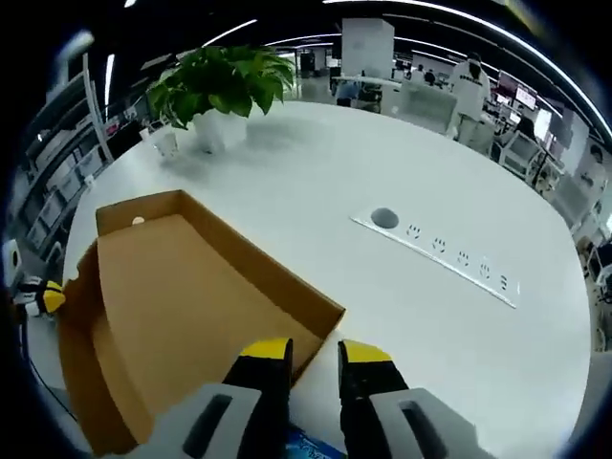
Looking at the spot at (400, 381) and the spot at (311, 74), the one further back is the spot at (311, 74).
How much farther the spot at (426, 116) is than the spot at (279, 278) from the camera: 38.1 inches.
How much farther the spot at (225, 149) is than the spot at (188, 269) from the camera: 9.9 inches.
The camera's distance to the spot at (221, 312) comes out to 6.7 inches.
